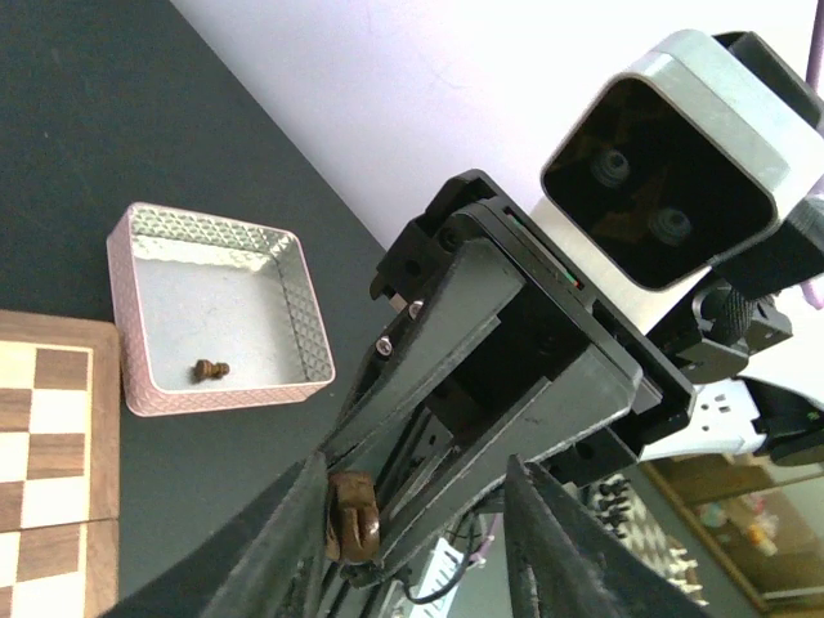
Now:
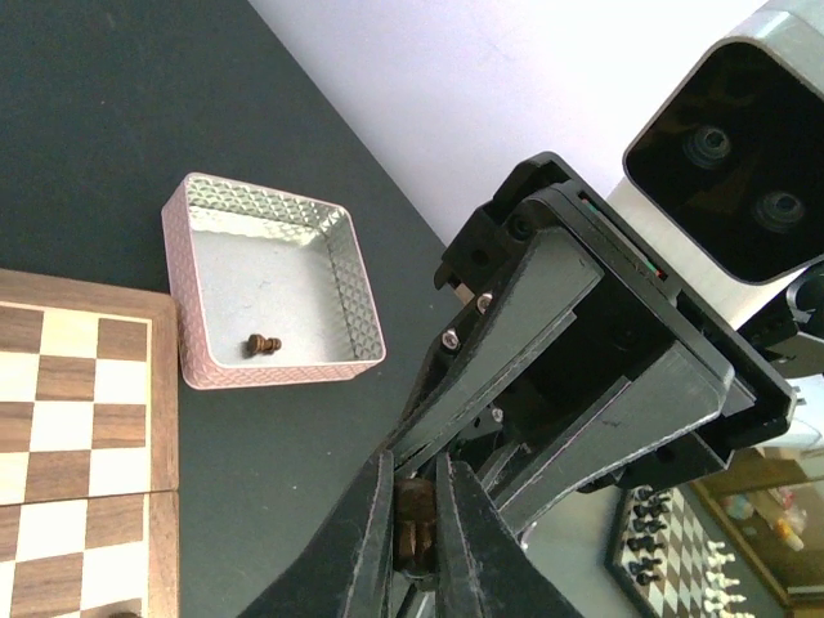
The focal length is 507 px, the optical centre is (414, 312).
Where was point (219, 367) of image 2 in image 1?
[162, 393]
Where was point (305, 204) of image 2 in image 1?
[254, 230]
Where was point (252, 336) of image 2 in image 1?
[199, 362]
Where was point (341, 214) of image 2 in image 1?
[291, 239]
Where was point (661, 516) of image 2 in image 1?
[621, 526]
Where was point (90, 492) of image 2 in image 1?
[23, 524]
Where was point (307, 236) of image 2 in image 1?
[257, 261]
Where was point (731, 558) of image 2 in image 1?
[693, 564]
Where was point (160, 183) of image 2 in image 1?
[105, 214]
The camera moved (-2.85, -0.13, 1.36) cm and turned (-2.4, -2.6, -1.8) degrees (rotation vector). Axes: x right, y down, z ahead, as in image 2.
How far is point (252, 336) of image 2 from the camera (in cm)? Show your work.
Match in image 1: (199, 362)
Lens distortion: small
With the camera's turn undone = (199, 362) rotated by (2.4, 2.6, 1.8) degrees = (225, 334)
Shift in x = 225 - 252 = -27 px
Pixels from centre = 225 - 414 = -189 px
Depth = (focal length * move right - pixels from centre * move ahead) / shift = (507 * (-2.85) - (-189) * 1.36) / (-27) = (-1444.95 - (-257.04)) / (-27) = -1187.91 / (-27) = 44.0 cm
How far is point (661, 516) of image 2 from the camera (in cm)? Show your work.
Match in image 1: (621, 526)
Lens distortion: small
With the camera's turn undone = (621, 526) rotated by (2.4, 2.6, 1.8) degrees = (638, 512)
Shift in x = 638 - 661 = -23 px
Pixels from centre = 638 - 414 = 224 px
Depth = (focal length * move right - pixels from centre * move ahead) / shift = (507 * (-2.85) - 224 * 1.36) / (-23) = (-1444.95 - 304.64) / (-23) = -1749.59 / (-23) = 76.1 cm
